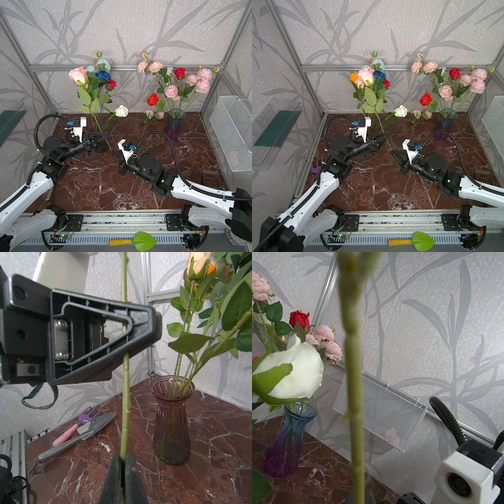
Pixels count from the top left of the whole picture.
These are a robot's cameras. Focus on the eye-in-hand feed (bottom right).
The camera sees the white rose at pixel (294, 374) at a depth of 13.5 cm.
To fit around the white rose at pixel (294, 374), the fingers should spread 5.6 cm.
